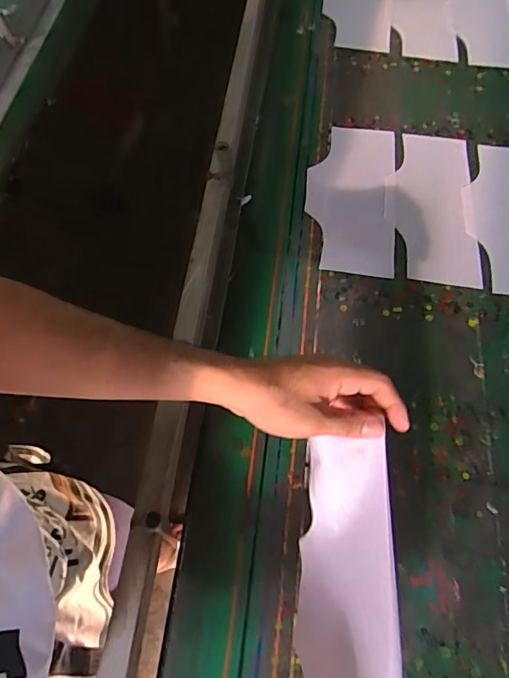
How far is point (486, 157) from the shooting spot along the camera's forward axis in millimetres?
791

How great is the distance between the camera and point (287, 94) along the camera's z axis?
856 mm

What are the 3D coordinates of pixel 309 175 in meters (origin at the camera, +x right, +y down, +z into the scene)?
(0.087, -0.259, 0.750)

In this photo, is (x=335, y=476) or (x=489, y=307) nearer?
(x=335, y=476)

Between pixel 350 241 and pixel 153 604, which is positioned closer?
pixel 350 241

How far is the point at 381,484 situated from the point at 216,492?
21.3cm

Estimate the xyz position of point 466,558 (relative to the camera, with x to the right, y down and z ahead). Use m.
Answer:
(0.225, 0.233, 0.504)

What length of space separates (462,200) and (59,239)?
1.45 meters

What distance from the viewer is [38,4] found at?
0.92m

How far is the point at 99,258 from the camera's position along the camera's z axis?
1.78m

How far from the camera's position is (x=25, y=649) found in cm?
33.7

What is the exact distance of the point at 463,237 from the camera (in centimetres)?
70.7

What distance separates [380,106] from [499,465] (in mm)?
620

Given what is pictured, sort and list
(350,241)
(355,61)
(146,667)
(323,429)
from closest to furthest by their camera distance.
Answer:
(323,429), (350,241), (355,61), (146,667)

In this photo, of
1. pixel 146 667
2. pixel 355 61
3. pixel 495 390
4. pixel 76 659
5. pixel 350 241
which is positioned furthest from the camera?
pixel 146 667

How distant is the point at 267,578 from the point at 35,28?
1.00 m

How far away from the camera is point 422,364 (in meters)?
0.61

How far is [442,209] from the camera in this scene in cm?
72.4

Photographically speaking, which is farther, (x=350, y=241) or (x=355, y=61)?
(x=355, y=61)

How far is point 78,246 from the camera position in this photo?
69.77 inches

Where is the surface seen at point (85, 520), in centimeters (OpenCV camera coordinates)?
(-19.9, 21.5, 56.1)

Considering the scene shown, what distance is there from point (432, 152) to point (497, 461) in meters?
0.51

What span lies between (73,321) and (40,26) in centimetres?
80.9
